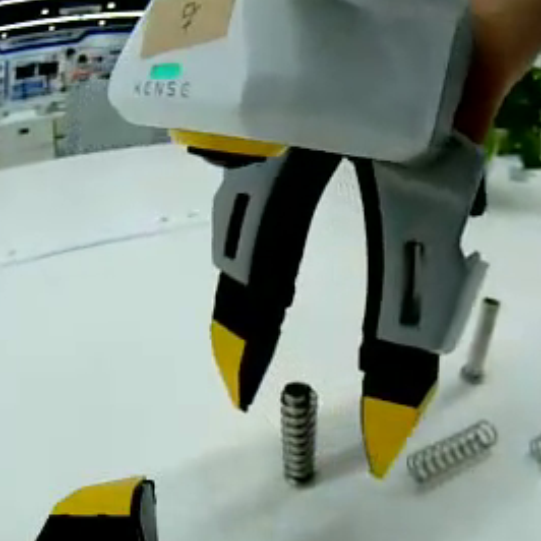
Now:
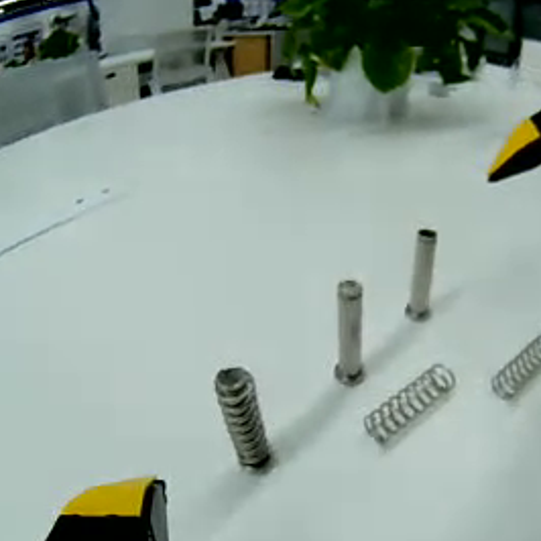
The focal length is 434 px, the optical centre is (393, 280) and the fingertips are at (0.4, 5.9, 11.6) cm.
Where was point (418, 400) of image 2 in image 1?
[460, 450]
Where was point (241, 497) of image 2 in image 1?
[280, 507]
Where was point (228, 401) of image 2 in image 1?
[291, 412]
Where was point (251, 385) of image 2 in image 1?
[314, 402]
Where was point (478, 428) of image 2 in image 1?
[512, 484]
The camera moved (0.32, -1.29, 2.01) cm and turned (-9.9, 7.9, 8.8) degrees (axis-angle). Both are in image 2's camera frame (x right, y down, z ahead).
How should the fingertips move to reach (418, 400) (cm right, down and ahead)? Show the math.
Same point in image 1: (460, 450)
Lens distortion: too large to triangulate
Depth ≈ 22.1 cm
Right of the camera ≈ 1.3 cm
Down from the camera ≈ 6.3 cm
Offset = (right, down, depth) - fingertips = (1.3, 6.3, 22.1) - (0.4, 5.9, 11.6) = (0.9, 0.4, 10.5) cm
Would closing now pinch that exact spot? no
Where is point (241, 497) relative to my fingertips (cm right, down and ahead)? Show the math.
Same point in image 1: (280, 507)
Lens distortion: significant, but it mostly cancels in the depth
With the camera's turn undone = (280, 507) rotated by (9.9, -7.9, -8.8) degrees = (255, 444)
Parallax in y = 444 - 497 = -53 px
Pixels from centre = 444 - 280 = 164 px
Depth = (focal length × move down - pixels from centre × move ahead) / parallax = (434 × (-1.29) - 164 × 2.01) / (-53) = (-559.86 - 329.64) / (-53) = -889.5 / (-53) = 16.8 cm
Right of the camera ≈ -6.8 cm
Down from the camera ≈ 9.7 cm
Offset = (right, down, depth) - fingertips = (-6.8, 9.7, 16.8) - (0.4, 5.9, 11.6) = (-7.2, 3.8, 5.2) cm
Would closing now pinch that exact spot? no
